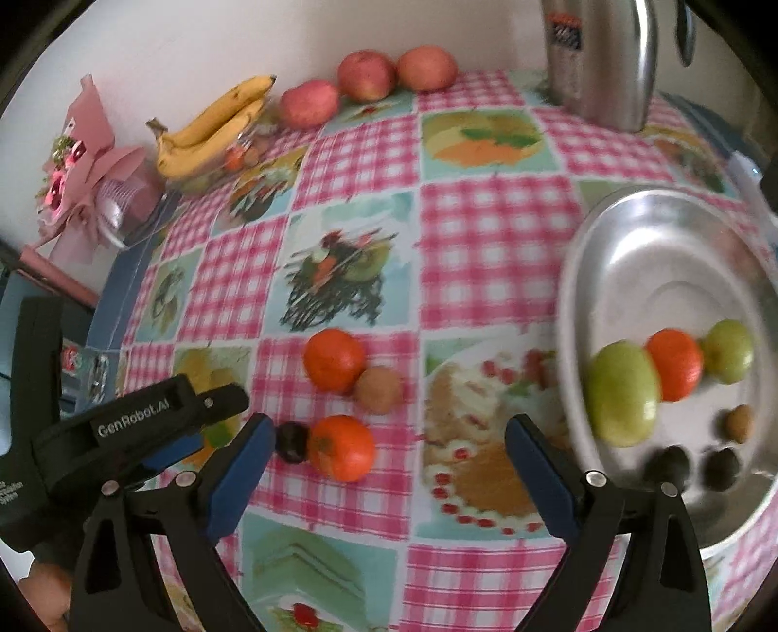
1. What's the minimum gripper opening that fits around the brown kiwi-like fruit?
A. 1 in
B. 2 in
A
